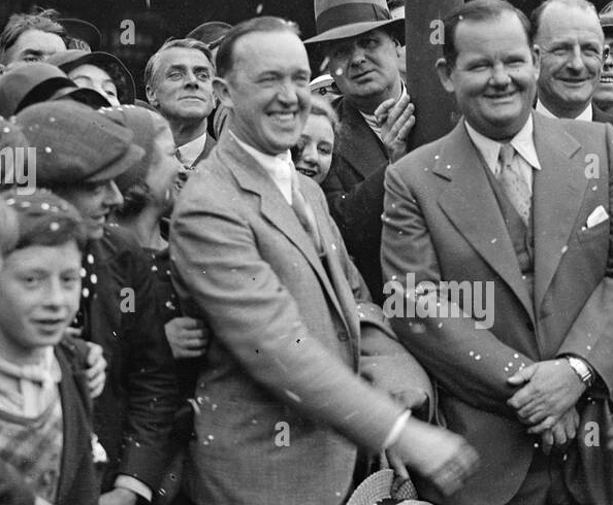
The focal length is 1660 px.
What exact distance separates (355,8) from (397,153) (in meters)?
0.55

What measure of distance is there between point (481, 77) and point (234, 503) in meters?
1.34

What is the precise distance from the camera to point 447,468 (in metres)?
4.35

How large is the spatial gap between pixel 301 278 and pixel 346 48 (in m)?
1.20

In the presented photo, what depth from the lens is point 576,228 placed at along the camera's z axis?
4569 millimetres

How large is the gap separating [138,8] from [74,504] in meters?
1.58

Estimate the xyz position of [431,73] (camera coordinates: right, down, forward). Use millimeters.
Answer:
(361, -515, 4813)

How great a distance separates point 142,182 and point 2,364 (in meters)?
0.72

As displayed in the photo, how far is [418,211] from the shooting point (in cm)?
459

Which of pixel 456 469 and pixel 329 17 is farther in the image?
pixel 329 17

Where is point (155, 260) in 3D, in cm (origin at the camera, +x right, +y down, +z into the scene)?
(-40, 2, 442)

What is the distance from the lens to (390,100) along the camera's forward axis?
17.2 feet

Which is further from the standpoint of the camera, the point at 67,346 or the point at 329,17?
the point at 329,17

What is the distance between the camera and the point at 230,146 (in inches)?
177

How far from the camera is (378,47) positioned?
17.6 feet

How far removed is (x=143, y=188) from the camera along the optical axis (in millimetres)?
4503

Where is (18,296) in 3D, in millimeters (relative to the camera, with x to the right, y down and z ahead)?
(-678, 105, 3991)

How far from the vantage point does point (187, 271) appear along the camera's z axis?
434cm

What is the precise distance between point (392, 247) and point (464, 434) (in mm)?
553

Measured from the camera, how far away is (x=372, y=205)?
4805mm
